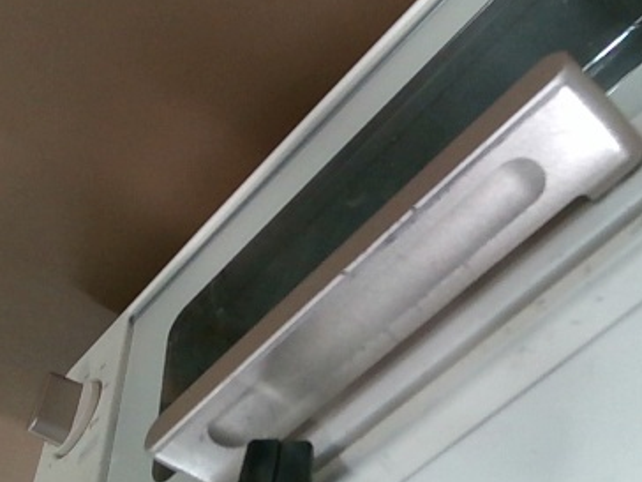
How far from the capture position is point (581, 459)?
0.523 ft

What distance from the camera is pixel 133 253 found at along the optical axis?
14.16 inches

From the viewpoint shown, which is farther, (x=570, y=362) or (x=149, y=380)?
(x=149, y=380)

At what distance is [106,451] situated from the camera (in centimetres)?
26.8

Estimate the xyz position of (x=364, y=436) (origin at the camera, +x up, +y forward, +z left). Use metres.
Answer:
(-0.044, 0.153, -0.010)

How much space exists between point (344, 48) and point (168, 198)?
115 millimetres

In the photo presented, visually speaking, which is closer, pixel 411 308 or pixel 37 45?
pixel 411 308

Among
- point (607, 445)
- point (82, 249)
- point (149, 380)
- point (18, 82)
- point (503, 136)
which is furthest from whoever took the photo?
point (82, 249)

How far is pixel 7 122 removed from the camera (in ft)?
1.02

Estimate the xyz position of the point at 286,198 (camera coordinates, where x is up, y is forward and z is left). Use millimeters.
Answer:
(17, 275, 14)

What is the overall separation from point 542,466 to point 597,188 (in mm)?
68

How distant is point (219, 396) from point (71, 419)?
17.3cm

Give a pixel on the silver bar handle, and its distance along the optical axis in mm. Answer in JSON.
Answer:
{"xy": [422, 260], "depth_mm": 141}

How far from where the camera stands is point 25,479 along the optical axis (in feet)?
1.47

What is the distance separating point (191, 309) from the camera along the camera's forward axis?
285 millimetres

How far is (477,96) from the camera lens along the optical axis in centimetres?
20.9

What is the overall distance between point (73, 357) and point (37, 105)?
0.515 ft

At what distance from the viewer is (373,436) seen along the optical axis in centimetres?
15.2

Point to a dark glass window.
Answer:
(360, 180)
